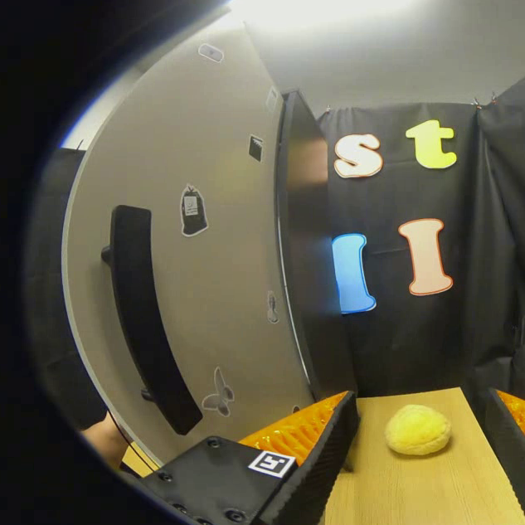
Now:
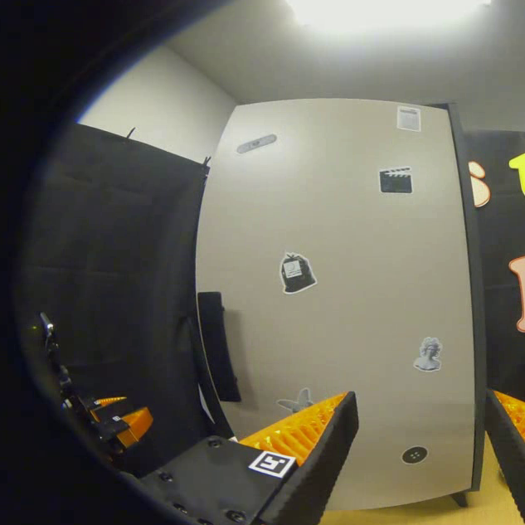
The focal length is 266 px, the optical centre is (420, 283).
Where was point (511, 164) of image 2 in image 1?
[407, 134]
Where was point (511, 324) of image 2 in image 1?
[402, 287]
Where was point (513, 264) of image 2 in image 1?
[403, 229]
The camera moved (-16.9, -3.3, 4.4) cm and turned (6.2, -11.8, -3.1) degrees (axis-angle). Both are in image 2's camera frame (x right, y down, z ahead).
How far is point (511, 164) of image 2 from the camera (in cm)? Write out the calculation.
In image 1: (407, 134)
Lens distortion: too large to triangulate
Estimated depth ≈ 86.1 cm
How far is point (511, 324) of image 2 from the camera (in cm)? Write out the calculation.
In image 1: (402, 287)
Lens distortion: too large to triangulate
Estimated depth ≈ 79.8 cm
